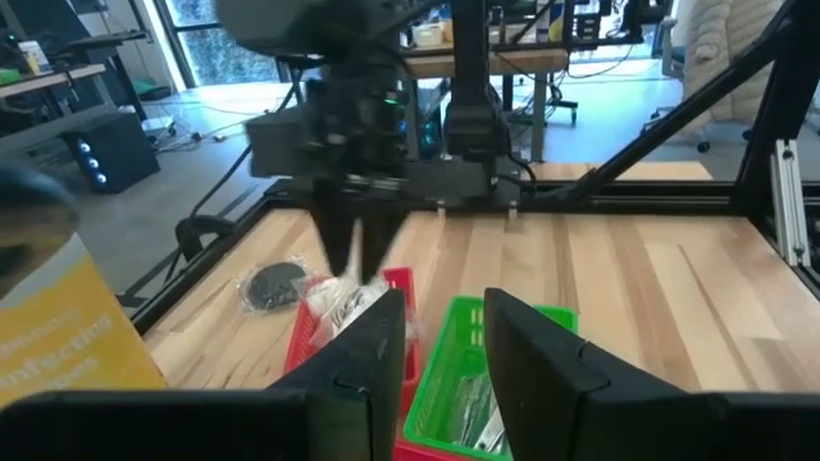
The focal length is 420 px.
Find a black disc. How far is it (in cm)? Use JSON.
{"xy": [272, 290], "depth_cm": 52.1}
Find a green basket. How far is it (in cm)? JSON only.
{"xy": [456, 363], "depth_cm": 38.6}
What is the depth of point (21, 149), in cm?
292.9
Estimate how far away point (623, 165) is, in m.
0.560
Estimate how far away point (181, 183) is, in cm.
317.8
